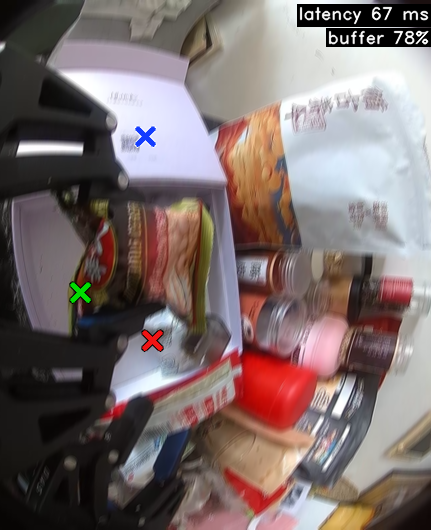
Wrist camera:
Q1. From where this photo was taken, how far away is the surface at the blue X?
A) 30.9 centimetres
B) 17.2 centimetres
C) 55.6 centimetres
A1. B

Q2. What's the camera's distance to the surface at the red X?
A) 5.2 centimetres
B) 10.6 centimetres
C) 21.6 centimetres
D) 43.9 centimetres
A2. C

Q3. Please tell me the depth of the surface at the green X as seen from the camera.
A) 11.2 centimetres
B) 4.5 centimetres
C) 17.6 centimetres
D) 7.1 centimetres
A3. D

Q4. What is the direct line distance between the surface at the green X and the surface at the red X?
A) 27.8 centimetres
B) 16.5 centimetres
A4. B

